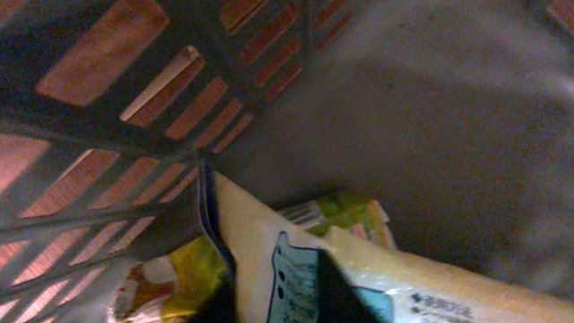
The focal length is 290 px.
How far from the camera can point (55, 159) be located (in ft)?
0.23

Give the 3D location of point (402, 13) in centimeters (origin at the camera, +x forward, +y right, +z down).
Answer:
(16.0, 6.4, -8.2)

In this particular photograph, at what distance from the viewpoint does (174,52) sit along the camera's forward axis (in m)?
0.07

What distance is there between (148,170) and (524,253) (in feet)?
0.65

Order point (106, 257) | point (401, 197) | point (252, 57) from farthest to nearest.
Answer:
point (401, 197) → point (106, 257) → point (252, 57)

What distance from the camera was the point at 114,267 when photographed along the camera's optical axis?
0.16m

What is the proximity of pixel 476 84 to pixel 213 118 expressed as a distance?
5.71 inches

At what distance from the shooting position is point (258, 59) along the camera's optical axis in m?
0.11

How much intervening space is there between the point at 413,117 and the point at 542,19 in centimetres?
8.3

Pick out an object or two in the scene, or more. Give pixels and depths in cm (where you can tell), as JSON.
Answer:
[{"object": "basket wall", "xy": [135, 135], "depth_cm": 8.8}, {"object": "pale packet", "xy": [261, 235]}]

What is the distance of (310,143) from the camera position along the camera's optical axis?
16.3 centimetres

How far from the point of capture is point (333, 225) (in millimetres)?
123

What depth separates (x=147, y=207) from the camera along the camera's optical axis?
13.7 cm

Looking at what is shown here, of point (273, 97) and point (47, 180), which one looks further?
point (273, 97)

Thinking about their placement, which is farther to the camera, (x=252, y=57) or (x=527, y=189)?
(x=527, y=189)

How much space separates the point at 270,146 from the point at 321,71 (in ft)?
0.16

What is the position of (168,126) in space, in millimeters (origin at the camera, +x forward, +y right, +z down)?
(99, -40, -12)

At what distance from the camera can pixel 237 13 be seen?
0.08m
